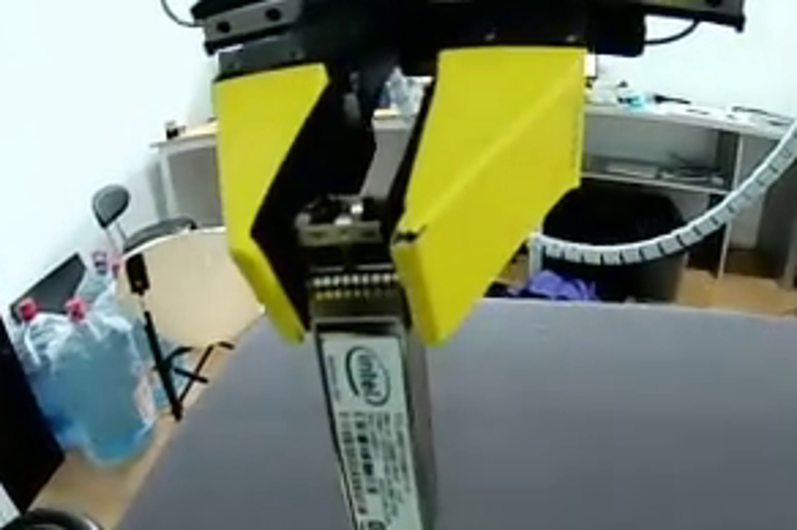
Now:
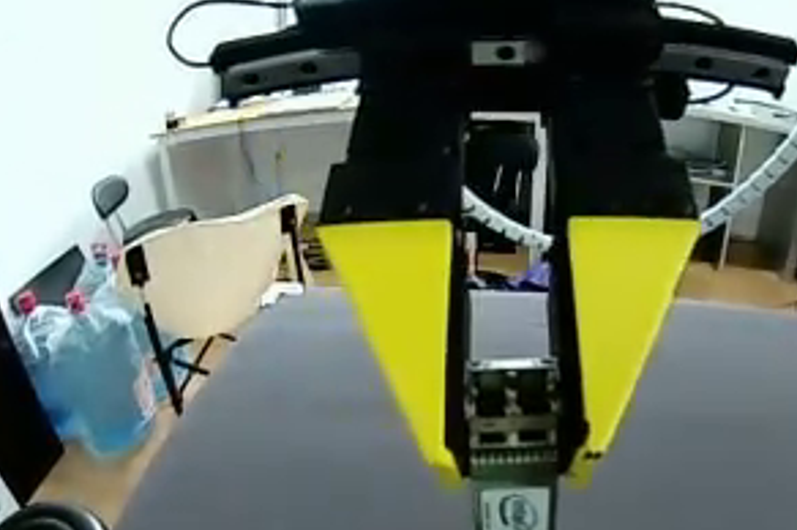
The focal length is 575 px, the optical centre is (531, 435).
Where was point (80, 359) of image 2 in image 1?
[80, 366]
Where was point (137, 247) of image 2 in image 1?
[137, 255]
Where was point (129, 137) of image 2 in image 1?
[131, 147]
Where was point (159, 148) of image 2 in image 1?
[160, 157]
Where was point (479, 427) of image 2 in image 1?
moved
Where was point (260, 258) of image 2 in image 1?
hidden
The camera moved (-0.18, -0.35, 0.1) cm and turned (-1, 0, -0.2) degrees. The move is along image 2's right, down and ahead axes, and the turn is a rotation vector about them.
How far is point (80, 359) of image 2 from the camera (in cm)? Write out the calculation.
In image 1: (80, 366)
Lens distortion: too large to triangulate
Depth ≈ 125.4 cm
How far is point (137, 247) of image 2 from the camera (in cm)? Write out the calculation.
In image 1: (137, 255)
Lens distortion: too large to triangulate
Depth ≈ 98.9 cm
